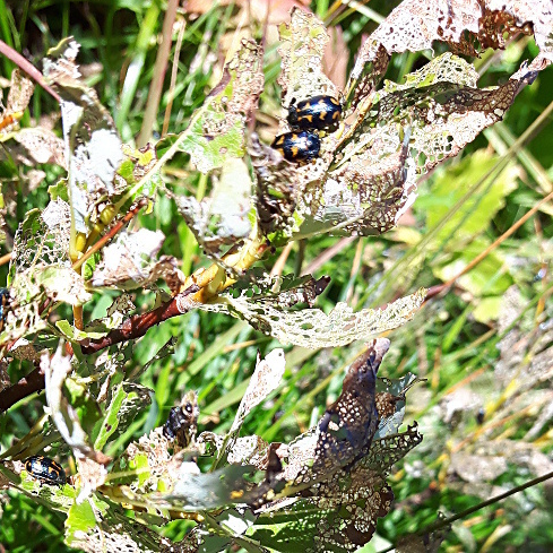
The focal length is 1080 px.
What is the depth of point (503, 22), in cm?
16.1
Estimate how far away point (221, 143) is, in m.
0.163
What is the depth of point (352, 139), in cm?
16.8
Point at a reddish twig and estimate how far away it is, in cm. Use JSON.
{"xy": [139, 323], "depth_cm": 17.2}
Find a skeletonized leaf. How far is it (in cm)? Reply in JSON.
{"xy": [314, 318], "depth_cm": 16.1}
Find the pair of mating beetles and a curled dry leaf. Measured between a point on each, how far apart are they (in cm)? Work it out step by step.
Pair of mating beetles: pixel (308, 127), depth ≈ 16.4 cm
Curled dry leaf: pixel (333, 500), depth ≈ 17.3 cm
Offset in the image plane ≈ 5.9 cm
Depth offset = 17.3 - 16.4 = 0.9 cm
Total distance = √(offset in the image plane² + depth offset²) = √(5.9² + 0.9²) = 6.0 cm
